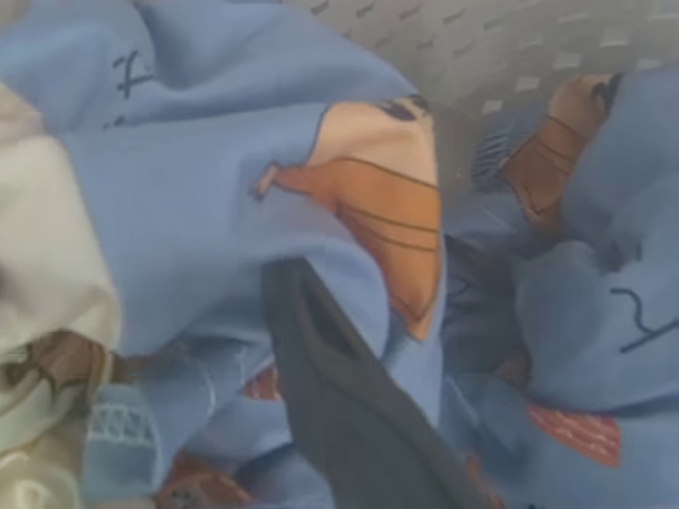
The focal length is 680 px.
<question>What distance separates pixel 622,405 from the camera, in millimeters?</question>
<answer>~174 millimeters</answer>
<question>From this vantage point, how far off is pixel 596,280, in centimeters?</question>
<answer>~17 centimeters</answer>
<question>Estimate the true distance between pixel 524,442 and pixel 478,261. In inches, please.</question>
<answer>~2 inches</answer>
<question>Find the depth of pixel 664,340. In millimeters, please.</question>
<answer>~164 millimeters</answer>
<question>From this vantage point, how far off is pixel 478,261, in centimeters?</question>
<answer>~22 centimeters</answer>
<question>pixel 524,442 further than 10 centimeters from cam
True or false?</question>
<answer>True</answer>
